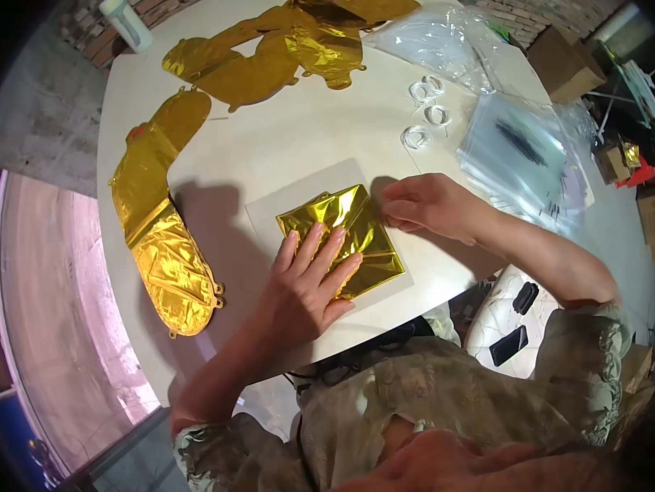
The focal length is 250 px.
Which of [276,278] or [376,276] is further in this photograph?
[376,276]

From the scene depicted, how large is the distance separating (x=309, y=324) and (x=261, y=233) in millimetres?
138

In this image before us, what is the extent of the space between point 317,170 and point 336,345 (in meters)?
0.241

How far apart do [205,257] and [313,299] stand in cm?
17.3

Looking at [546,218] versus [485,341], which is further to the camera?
[485,341]

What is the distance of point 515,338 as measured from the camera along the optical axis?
0.856 meters

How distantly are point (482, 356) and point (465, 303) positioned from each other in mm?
437

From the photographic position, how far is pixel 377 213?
12.89 inches

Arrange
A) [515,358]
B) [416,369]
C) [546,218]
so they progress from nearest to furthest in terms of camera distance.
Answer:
1. [416,369]
2. [546,218]
3. [515,358]

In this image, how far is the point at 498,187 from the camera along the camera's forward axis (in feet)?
1.059

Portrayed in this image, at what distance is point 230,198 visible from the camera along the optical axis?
34.4 centimetres

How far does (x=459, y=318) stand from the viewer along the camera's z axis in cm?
98.0

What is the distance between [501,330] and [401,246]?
0.599m

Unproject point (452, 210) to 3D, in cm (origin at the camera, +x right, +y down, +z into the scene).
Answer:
(12.0, -3.6, 22.2)

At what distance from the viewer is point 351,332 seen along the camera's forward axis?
12.59 inches

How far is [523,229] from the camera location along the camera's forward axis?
0.194 metres

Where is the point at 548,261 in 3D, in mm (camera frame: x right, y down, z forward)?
(226, 12, 185)

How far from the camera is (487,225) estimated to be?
0.210m

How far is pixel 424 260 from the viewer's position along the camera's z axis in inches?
12.71

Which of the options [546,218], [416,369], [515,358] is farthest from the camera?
[515,358]

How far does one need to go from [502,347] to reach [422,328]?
0.752 metres

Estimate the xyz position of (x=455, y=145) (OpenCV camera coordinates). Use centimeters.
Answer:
(19.7, -16.1, 33.7)
